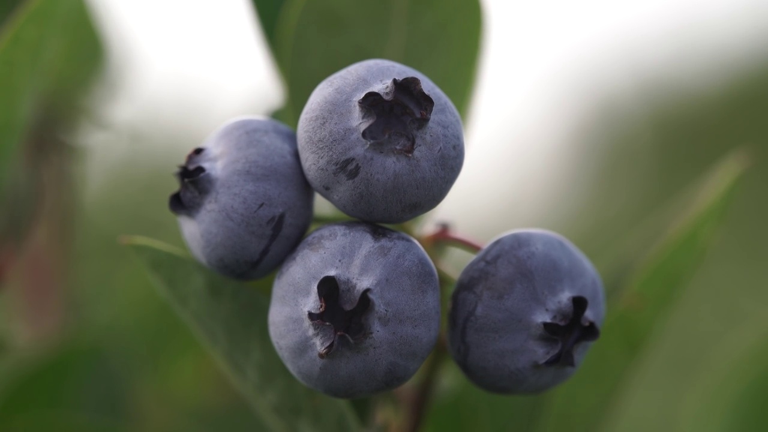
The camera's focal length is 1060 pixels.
Need to know how much deeper pixel [312, 0] is than the blueberry at pixel [356, 309].
Answer:
0.9 inches.
Need to know how much deeper pixel [443, 14] is than the blueberry cluster at pixel [366, 263].
Answer:
1.0 inches.
Need to know how much deeper pixel [376, 45] is than pixel [375, 311].
Answer:
1.0 inches.
In this picture, how far from the camera is the dark calyx crown at pixel [339, 314]?
Answer:
3.6 inches.
The dark calyx crown at pixel [339, 314] is how far from the blueberry cluster at pixel [366, 263]?
Answer:
0.2 inches.
Calculate the distance from pixel [443, 14] to pixel [375, 311].
Answer:
1.6 inches.
